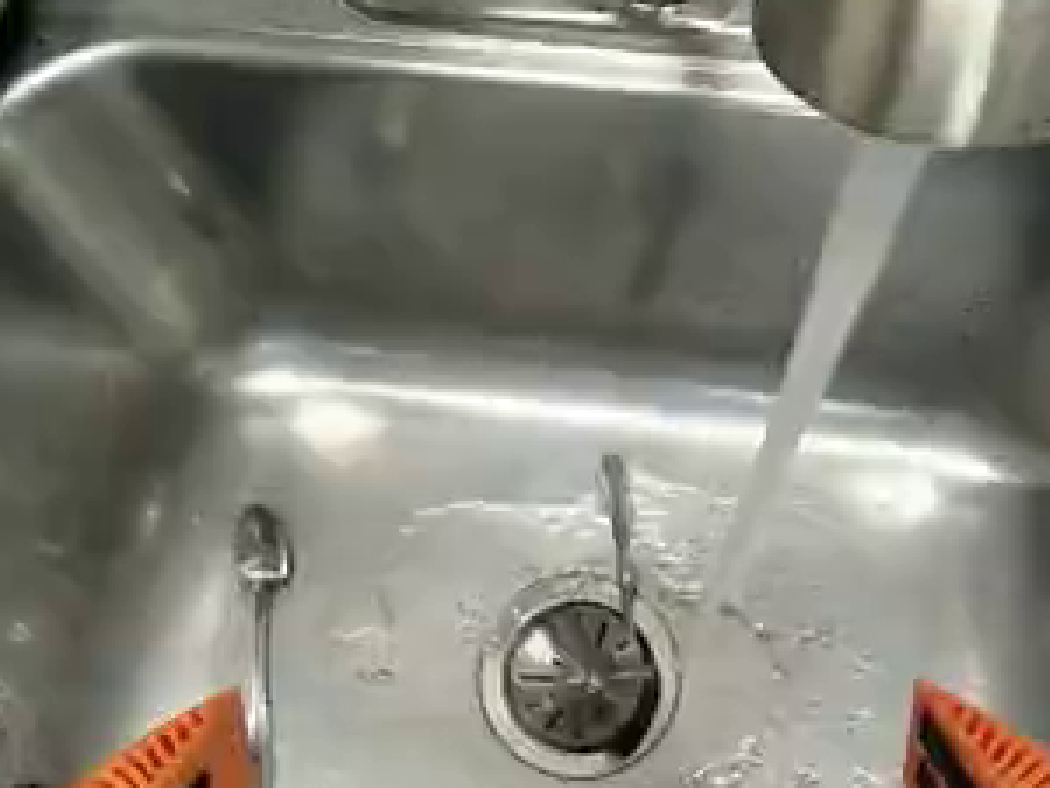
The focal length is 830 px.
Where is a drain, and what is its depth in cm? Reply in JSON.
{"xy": [575, 677], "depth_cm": 46.6}
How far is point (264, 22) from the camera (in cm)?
32.8
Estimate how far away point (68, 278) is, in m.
0.366
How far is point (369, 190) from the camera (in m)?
0.380
